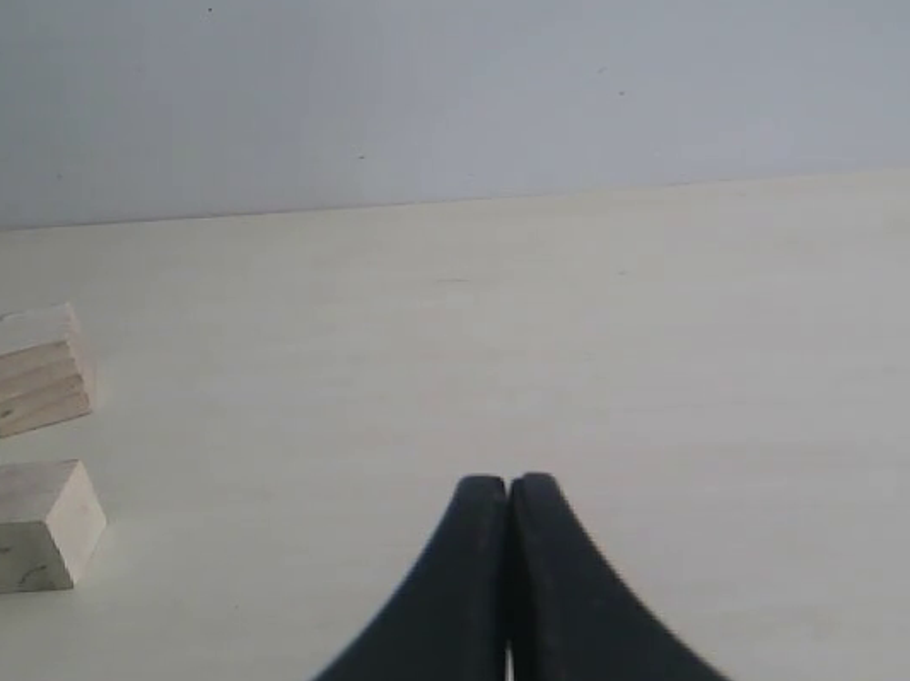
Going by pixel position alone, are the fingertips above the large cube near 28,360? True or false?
false

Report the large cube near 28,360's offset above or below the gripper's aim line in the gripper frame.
down: 114 mm

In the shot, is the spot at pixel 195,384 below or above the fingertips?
above

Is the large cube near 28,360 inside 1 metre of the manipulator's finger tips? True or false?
true

